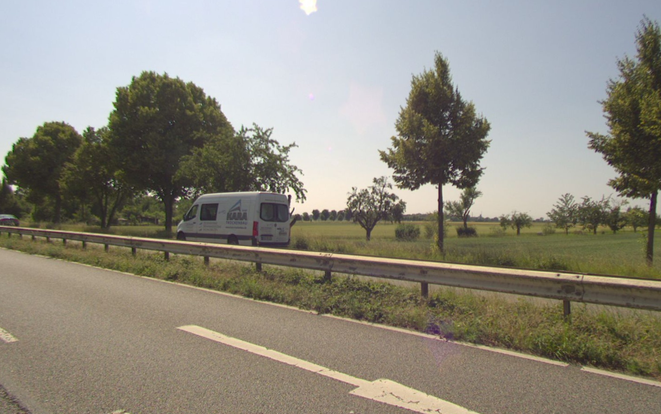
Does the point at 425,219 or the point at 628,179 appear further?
the point at 425,219

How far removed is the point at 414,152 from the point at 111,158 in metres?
26.6

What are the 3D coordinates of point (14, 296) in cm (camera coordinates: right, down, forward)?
(-555, 153, 835)

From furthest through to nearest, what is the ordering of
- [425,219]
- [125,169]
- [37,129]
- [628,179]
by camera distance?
[37,129] → [425,219] → [125,169] → [628,179]

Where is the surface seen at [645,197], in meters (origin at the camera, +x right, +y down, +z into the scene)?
(12.90, -0.37, 18.55)

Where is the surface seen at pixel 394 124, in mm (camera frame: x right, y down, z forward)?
(3508, -4380, 25150)

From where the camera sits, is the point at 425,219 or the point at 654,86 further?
the point at 425,219

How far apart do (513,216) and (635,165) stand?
50520mm

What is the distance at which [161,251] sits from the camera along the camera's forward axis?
1214 cm

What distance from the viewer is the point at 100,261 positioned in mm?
12978

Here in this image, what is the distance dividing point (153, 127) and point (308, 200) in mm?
23781

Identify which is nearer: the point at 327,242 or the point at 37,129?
the point at 327,242

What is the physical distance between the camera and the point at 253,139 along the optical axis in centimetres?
3173

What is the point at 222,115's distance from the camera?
4187 cm

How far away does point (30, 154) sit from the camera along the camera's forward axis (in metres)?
68.6

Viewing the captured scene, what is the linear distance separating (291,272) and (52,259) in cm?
968

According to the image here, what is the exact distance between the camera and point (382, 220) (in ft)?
145

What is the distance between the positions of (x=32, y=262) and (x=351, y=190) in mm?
32949

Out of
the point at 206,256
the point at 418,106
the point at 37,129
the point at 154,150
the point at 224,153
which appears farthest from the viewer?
the point at 37,129

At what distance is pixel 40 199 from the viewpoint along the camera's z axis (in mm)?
78796

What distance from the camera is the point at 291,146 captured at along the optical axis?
34485mm

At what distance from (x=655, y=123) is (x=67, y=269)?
1951 cm

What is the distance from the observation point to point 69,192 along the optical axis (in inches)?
2350
